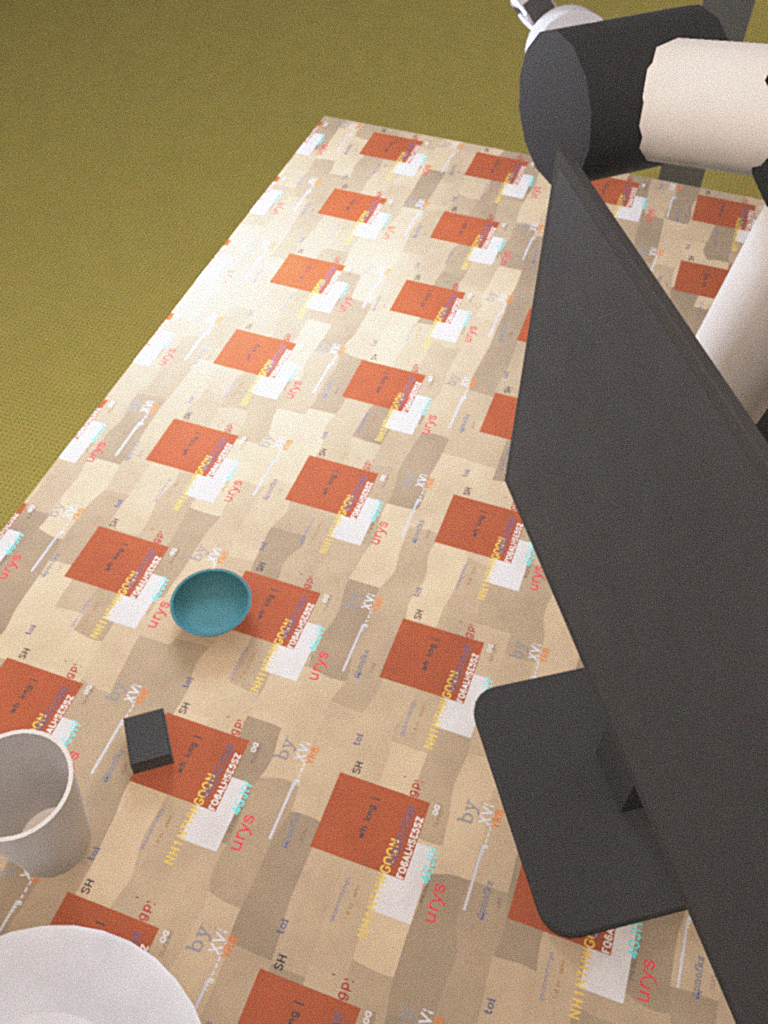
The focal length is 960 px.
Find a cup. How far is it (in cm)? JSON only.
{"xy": [34, 799], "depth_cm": 78.0}
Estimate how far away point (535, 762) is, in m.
0.82
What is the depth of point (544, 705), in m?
0.85
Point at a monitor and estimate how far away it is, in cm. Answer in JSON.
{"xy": [640, 611], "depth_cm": 64.8}
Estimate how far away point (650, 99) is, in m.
0.64
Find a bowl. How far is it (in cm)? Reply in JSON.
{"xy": [210, 602], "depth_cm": 92.7}
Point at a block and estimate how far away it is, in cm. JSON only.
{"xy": [148, 741], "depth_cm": 82.0}
